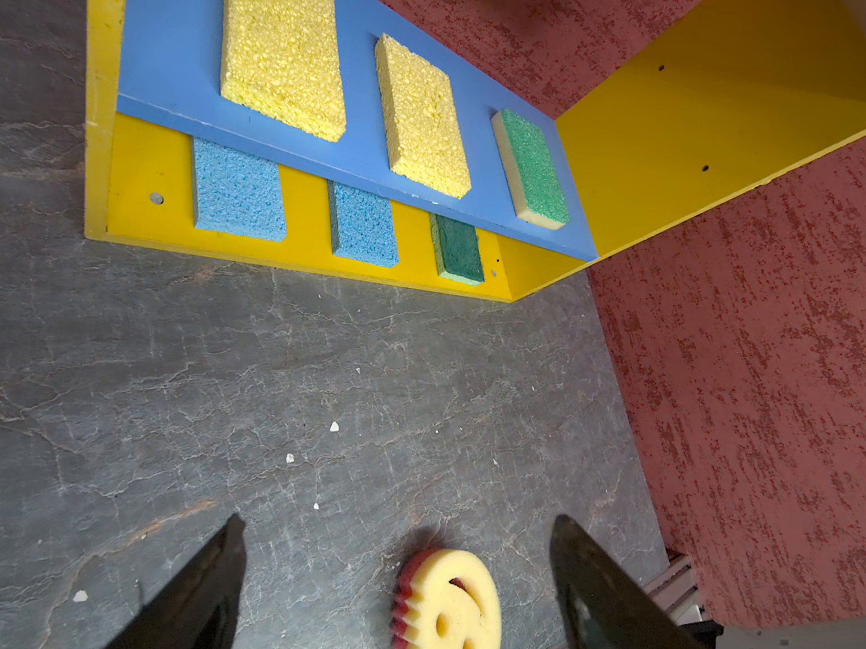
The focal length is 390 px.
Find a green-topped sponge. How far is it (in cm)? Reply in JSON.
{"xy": [523, 148], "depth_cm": 40.7}
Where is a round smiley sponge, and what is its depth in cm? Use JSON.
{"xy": [446, 600], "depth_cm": 32.9}
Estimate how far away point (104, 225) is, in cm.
27.6
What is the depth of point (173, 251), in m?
0.32
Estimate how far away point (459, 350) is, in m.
0.49
